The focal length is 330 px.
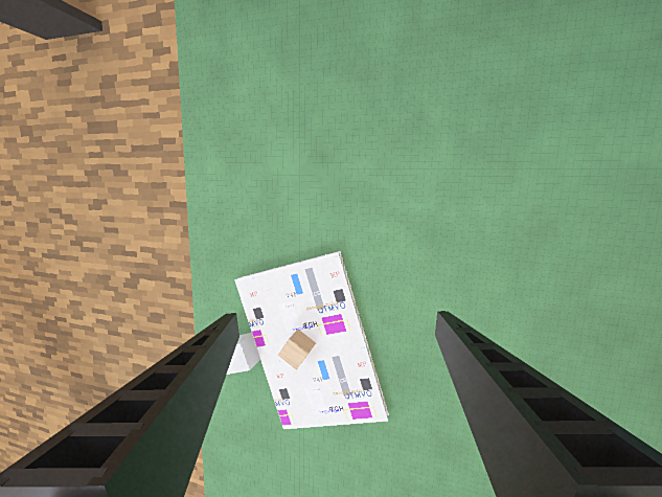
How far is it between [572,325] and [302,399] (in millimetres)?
366

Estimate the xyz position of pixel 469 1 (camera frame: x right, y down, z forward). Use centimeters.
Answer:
(15.0, -26.8, 35.5)

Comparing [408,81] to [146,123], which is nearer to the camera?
[408,81]

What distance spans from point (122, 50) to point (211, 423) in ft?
4.489

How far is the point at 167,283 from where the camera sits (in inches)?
53.31

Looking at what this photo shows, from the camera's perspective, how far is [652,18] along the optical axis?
31.5 cm

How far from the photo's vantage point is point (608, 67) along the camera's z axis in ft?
1.085

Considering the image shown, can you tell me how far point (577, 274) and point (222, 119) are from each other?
19.30 inches

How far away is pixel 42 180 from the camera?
1460mm

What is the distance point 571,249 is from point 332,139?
309 millimetres

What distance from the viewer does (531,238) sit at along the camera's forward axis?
37.6 centimetres

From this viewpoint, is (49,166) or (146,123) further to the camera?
(49,166)

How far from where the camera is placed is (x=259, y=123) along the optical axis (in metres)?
0.447

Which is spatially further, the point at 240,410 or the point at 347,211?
the point at 240,410

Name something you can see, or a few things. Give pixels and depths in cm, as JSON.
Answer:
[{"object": "cube", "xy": [296, 348], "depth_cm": 43.7}, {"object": "book", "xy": [336, 353], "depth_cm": 45.8}]

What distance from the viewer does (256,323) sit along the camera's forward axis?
487 mm

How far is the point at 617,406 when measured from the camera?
38.0cm

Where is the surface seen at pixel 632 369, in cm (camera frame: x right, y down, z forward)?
(34.1, 13.7, 36.9)
